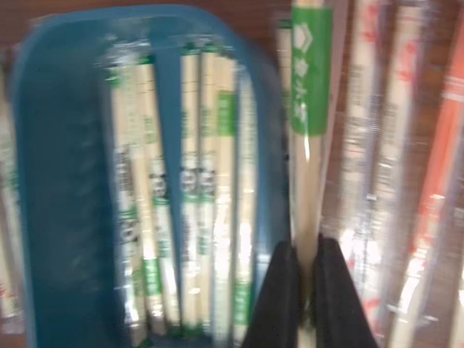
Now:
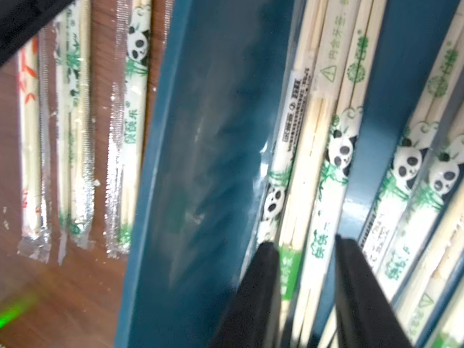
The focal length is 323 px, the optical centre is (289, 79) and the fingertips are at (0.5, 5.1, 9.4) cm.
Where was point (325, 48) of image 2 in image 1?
[128, 130]
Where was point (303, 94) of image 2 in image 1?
[127, 159]
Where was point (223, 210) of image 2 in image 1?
[97, 244]
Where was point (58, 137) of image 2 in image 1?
[13, 236]
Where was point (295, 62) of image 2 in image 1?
[115, 143]
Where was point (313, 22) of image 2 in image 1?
[120, 118]
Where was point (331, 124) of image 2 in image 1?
[147, 171]
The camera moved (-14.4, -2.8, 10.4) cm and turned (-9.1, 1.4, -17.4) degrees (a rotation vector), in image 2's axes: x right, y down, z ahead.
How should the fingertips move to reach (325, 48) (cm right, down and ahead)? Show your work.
Same point in image 1: (128, 130)
Lens distortion: small
Corrected for the turn = (128, 130) rotated by (9.1, -1.4, 17.4) degrees = (118, 27)
Parallax in x = 118 − 325 = -207 px
Pixels from centre = 118 − 289 = -171 px
Depth = (focal length × move right − pixels from centre × move ahead) ÷ parallax = (323 × (-14.4) − (-171) × 10.4) ÷ (-207) = (-4651.2 − (-1778.4)) ÷ (-207) = -2872.8 ÷ (-207) = 13.9 cm
Right of the camera = (x − centre x) × depth ÷ focal length = (325 − 289) × 13.9 ÷ 323 = 1.5 cm
Down from the camera = (y − centre y) × depth ÷ focal length = (48 − 79) × 13.9 ÷ 323 = -1.3 cm
Offset = (right, down, depth) − fingertips = (1.5, -1.3, 13.9) − (0.5, 5.1, 9.4) = (1.0, -6.4, 4.5) cm
Would closing now pinch that exact spot? no
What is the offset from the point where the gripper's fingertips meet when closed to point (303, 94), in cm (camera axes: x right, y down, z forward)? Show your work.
Same point in image 1: (127, 159)
Lens distortion: small
Corrected for the turn = (127, 159) rotated by (9.1, -1.4, 17.4) degrees = (111, 55)
Parallax in x = 111 − 303 = -192 px
Pixels from centre = 111 − 289 = -178 px
Depth = (focal length × move right − pixels from centre × move ahead) ÷ parallax = (323 × (-14.4) − (-178) × 10.4) ÷ (-192) = (-4651.2 − (-1851.2)) ÷ (-192) = -2800 ÷ (-192) = 14.6 cm
Right of the camera = (x − centre x) × depth ÷ focal length = (303 − 289) × 14.6 ÷ 323 = 0.6 cm
Down from the camera = (y − centre y) × depth ÷ focal length = (94 − 79) × 14.6 ÷ 323 = 0.7 cm
Offset = (right, down, depth) − fingertips = (0.6, 0.7, 14.6) − (0.5, 5.1, 9.4) = (0.1, -4.4, 5.2) cm
Would closing now pinch that exact spot? no
